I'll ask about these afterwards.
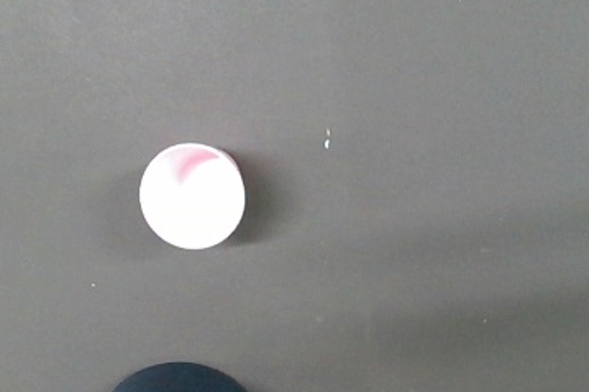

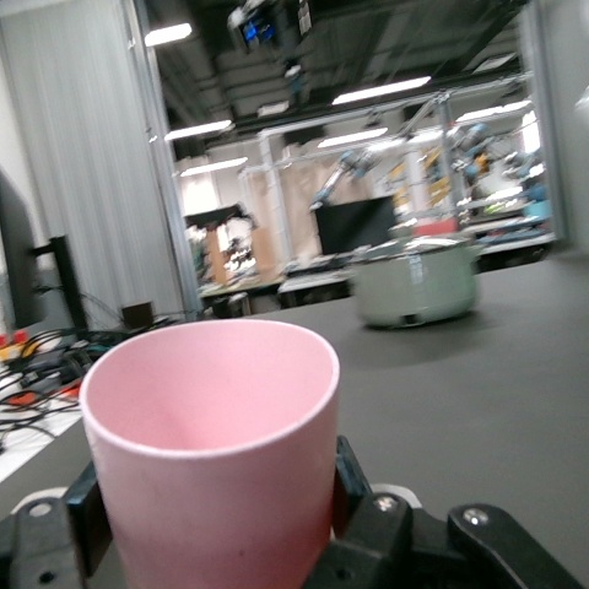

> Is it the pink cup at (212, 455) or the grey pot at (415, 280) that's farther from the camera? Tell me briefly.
The grey pot.
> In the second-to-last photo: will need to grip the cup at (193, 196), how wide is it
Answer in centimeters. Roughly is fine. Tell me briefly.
Something like 8 centimeters.
